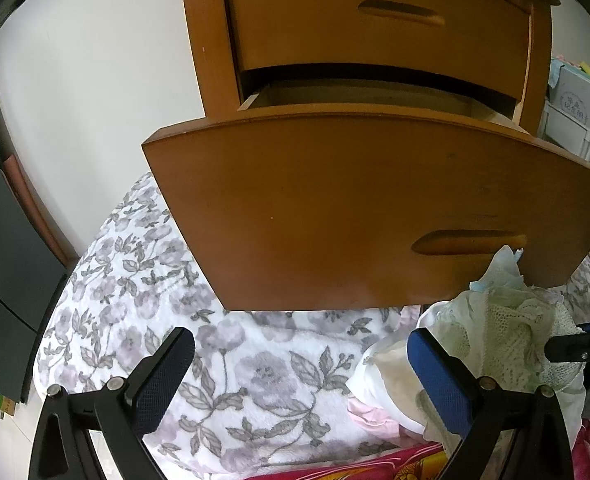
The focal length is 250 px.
pixel [107, 231] z distance from camera (centimeters)	51.9
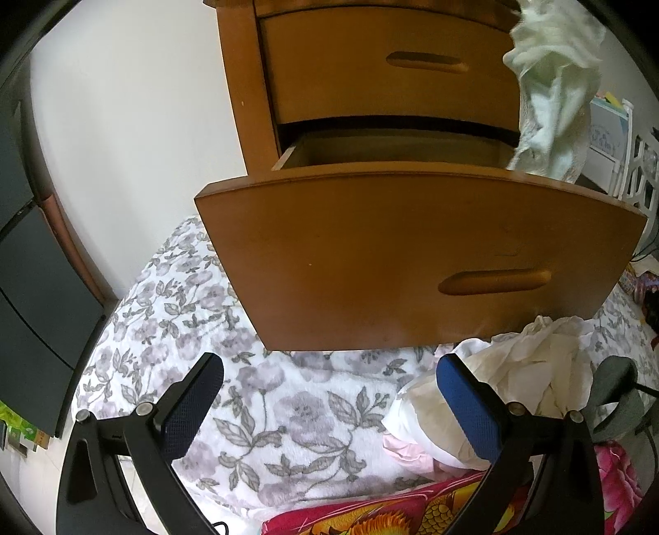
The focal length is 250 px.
pixel [262, 117] z distance from camera (centimeters)	26.3
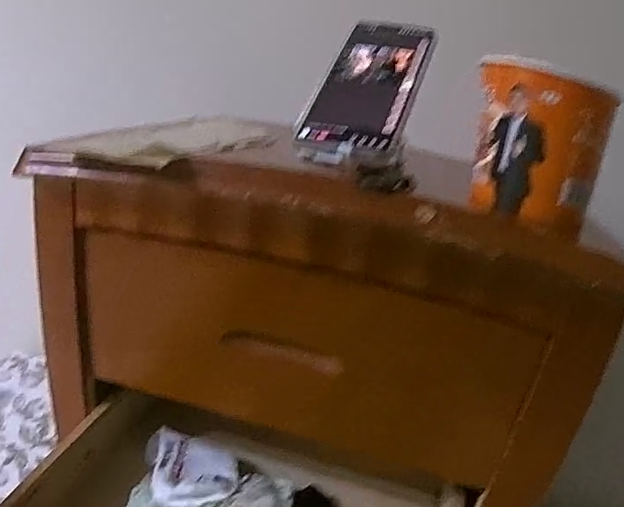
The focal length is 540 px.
pixel [206, 68] z distance from camera (centimeters)	76.9
